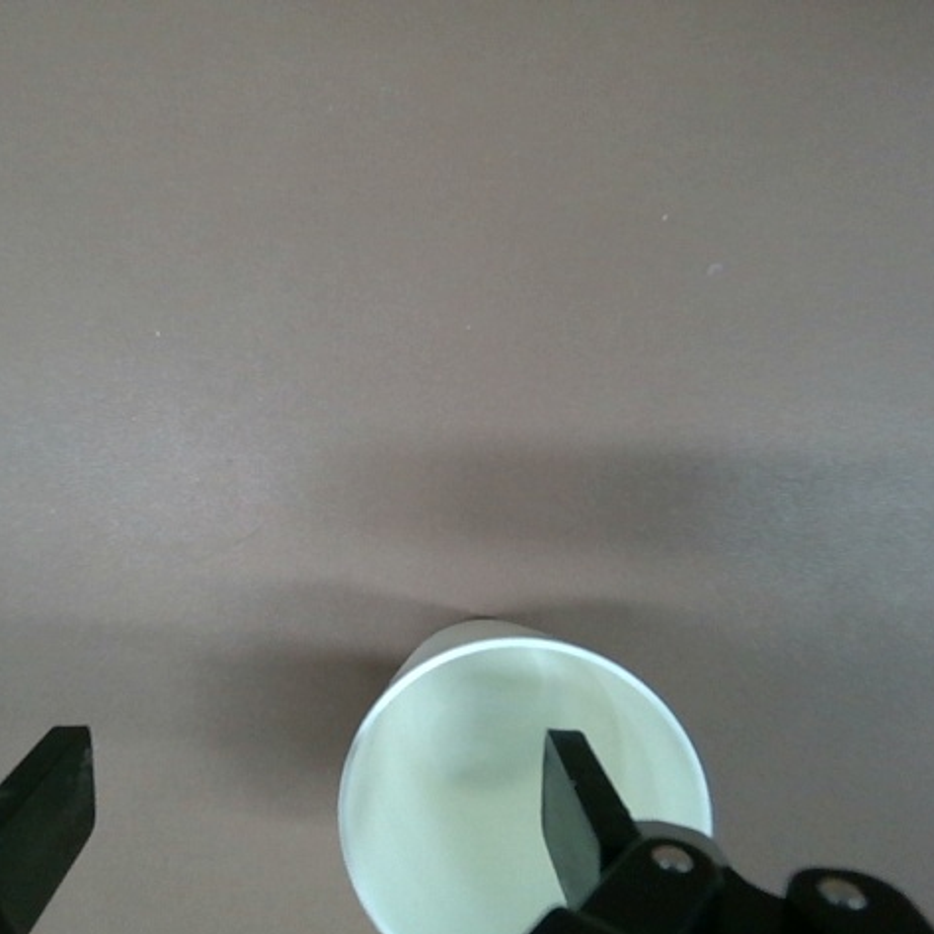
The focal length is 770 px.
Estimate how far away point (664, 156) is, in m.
0.240
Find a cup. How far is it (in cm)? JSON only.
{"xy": [445, 854], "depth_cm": 20.1}
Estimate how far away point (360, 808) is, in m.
0.179
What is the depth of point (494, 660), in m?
0.239
